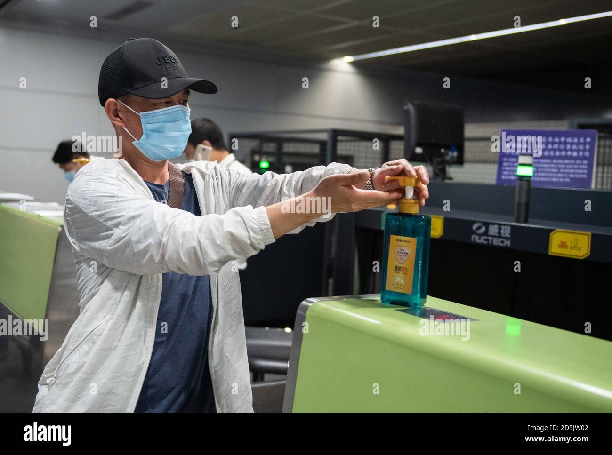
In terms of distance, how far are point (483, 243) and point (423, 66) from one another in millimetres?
6844

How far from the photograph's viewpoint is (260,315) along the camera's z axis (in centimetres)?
403

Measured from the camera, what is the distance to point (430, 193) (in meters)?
3.22

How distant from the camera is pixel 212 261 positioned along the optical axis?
0.89 m

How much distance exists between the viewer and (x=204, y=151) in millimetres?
3352

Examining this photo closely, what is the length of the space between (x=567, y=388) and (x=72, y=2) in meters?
6.10

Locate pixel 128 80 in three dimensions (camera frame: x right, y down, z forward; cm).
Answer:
(-34, -29, 112)

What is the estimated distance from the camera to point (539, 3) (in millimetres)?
5113

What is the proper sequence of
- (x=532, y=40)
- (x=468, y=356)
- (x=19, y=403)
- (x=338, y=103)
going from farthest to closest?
(x=338, y=103), (x=532, y=40), (x=19, y=403), (x=468, y=356)

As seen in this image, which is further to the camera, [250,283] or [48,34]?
[48,34]

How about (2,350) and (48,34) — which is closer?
(2,350)

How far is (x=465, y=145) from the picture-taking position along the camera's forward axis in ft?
30.5

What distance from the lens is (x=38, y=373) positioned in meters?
2.65

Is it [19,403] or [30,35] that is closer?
[19,403]

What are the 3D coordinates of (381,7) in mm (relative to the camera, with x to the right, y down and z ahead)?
(701, -2038, 5348)

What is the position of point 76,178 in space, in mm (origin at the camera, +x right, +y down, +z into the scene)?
(-418, -90, 1053)

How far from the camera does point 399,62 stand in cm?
834

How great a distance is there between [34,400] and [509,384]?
2.37 meters

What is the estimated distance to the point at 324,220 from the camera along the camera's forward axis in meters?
1.05

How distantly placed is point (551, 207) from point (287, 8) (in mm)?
3810

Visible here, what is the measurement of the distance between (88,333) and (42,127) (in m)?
6.18

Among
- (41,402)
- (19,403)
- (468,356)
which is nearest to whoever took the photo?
(468,356)

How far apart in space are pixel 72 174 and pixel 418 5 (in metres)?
3.38
